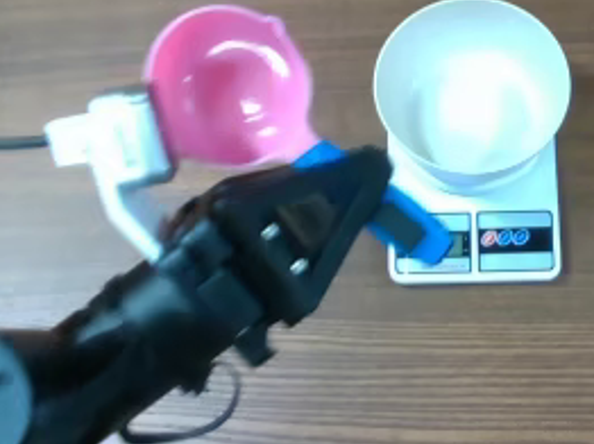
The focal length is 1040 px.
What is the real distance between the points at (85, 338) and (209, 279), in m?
0.076
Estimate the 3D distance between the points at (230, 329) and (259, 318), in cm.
2.9
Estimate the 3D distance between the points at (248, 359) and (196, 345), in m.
0.034
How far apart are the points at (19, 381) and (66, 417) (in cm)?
3.5
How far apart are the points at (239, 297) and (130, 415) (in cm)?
7.4
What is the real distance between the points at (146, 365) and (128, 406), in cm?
2.5
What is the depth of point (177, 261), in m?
0.429
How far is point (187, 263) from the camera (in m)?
0.429
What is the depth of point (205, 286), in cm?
43.4
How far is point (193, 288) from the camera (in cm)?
43.3
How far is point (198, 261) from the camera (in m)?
0.430
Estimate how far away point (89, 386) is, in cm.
43.6
